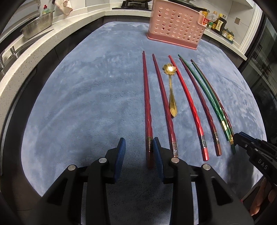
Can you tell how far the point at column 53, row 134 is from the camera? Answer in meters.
0.118 meters from the camera.
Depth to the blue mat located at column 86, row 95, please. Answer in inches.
About 6.1 inches.
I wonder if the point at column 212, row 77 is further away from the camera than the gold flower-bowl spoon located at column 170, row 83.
yes
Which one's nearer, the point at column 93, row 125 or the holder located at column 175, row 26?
The point at column 93, row 125 is nearer the lens.
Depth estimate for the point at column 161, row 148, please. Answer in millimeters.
Somewhere near 92 millimeters.
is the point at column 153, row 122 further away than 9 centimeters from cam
yes
